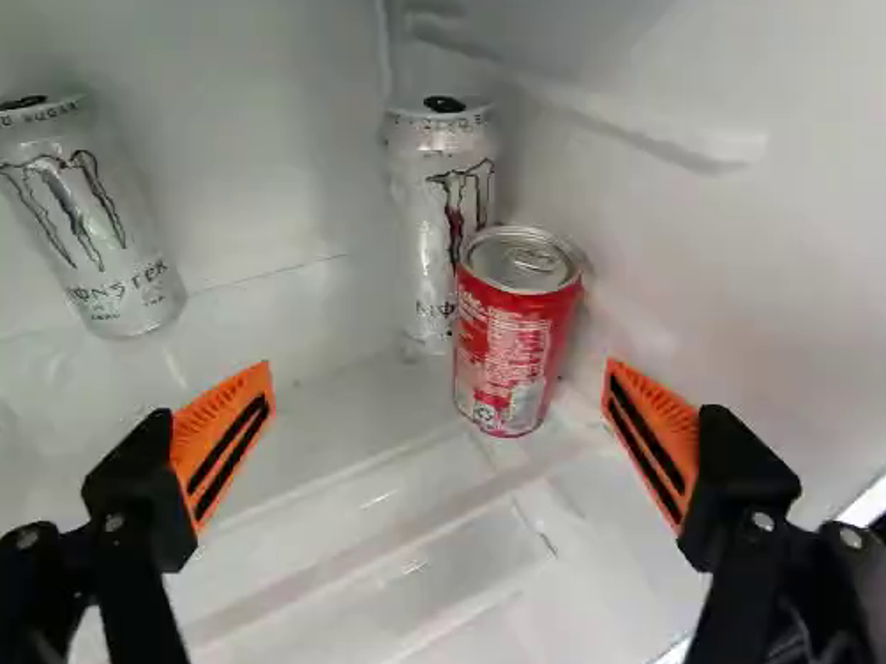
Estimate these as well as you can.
> If the image is turned a quarter turn clockwise, does the tall silver can at 57,161 end up higher or lower than the red can at 519,276? Format: JSON
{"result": "higher"}
> Which way should the gripper drift, left or right, to steer clear of the fridge at 720,34? Format: JSON
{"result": "left"}
> Hauling the red can at 519,276 over to the tall silver can at 57,161, which side of the red can at 519,276 is the trailing side, right or left? Format: JSON
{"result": "right"}
> Moving your eyes upward from the bottom of the picture, which do you hit first: the tall silver can at 57,161 or the red can at 519,276? Format: JSON
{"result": "the red can"}
